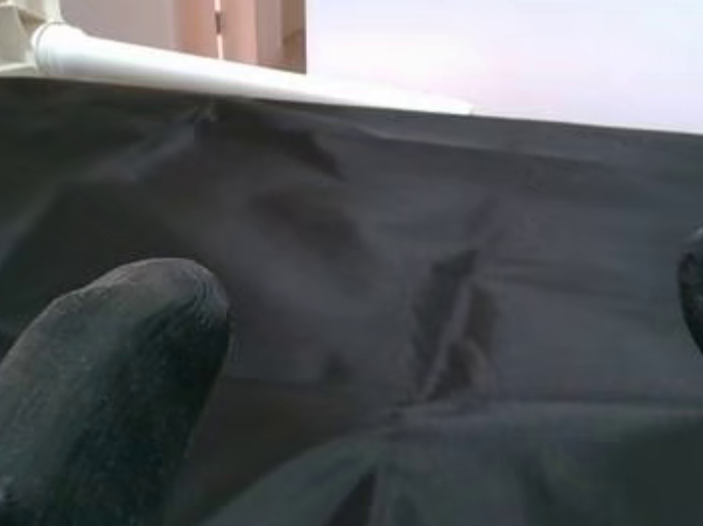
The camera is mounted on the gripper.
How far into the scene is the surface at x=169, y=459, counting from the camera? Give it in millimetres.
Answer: Around 86mm.
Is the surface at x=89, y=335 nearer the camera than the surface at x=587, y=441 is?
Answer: Yes.
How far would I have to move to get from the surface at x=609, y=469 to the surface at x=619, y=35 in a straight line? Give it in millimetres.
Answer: Around 461mm.
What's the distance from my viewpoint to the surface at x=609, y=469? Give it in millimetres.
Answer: Around 264mm.
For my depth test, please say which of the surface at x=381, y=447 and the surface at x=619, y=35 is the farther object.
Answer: The surface at x=619, y=35.
